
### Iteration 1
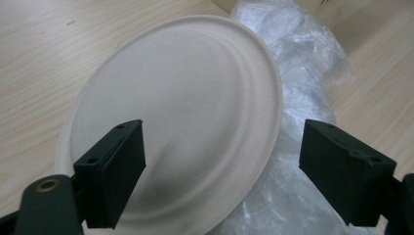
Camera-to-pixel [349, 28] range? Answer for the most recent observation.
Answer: 0.266 m

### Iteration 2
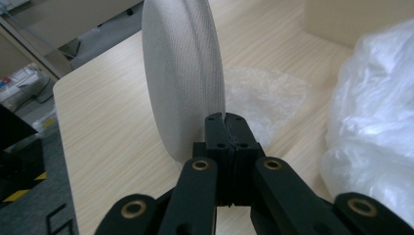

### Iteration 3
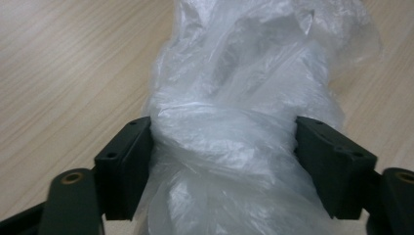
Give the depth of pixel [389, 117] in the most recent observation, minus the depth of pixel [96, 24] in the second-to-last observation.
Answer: -1.260 m
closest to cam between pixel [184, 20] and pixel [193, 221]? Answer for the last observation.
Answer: pixel [193, 221]
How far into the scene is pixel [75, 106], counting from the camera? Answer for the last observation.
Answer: 0.150 m
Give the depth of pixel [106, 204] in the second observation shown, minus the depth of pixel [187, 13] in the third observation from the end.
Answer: -0.058 m
